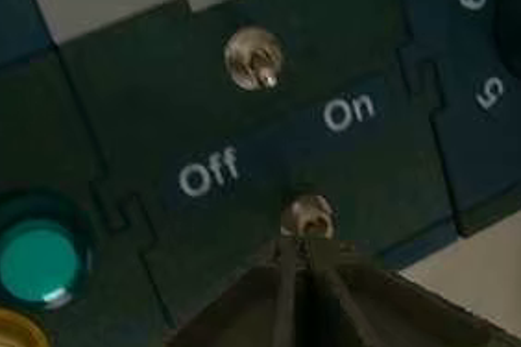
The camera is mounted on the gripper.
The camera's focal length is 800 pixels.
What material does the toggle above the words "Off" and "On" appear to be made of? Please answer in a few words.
Shiny metal

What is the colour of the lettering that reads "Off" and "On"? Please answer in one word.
White

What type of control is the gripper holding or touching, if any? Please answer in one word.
Switch

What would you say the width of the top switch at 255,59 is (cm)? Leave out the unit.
1.7

